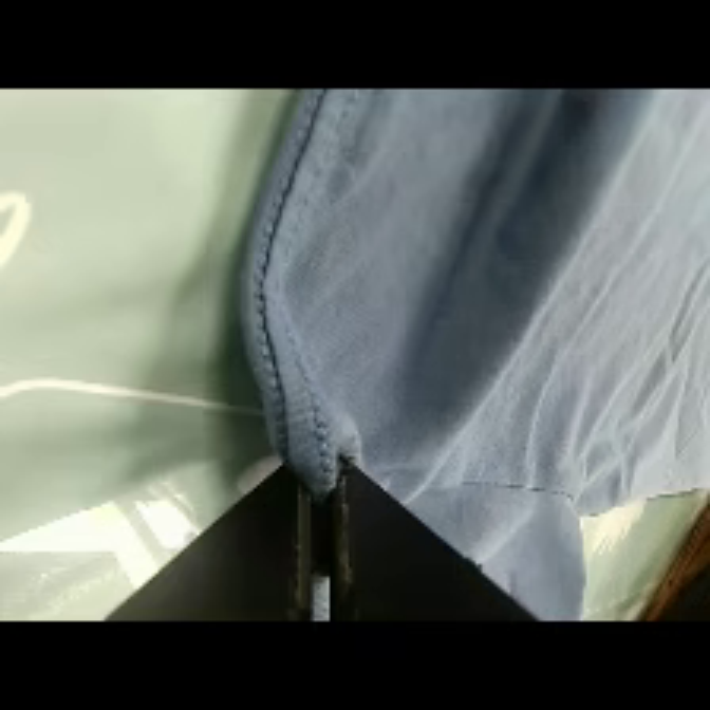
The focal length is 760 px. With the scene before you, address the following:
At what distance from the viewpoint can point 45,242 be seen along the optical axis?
0.116m

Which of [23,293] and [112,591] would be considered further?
[112,591]

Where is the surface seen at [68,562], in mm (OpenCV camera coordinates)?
(-51, 38, 148)

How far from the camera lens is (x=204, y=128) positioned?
12.8 cm

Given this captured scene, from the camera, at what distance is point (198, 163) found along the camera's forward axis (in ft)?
0.425

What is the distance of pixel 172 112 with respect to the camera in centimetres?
12.2

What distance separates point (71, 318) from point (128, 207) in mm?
20

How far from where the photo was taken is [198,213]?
0.134 m

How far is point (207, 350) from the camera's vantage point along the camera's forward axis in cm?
15.0

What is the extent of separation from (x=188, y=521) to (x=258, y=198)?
2.86 inches

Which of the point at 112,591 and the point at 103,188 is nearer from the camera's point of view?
the point at 103,188

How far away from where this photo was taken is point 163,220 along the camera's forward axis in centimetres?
12.9

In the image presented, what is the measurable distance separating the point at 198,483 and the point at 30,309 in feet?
0.197

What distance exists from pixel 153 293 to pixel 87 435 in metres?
0.029

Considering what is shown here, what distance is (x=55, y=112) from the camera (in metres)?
0.109

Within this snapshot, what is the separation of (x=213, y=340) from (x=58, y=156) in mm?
49

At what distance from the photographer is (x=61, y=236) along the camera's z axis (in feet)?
0.385

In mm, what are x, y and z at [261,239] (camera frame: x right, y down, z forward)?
(-13, -24, 145)

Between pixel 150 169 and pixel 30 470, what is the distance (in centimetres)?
5.6

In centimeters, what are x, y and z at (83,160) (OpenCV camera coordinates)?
(-3.7, -3.1, 11.5)
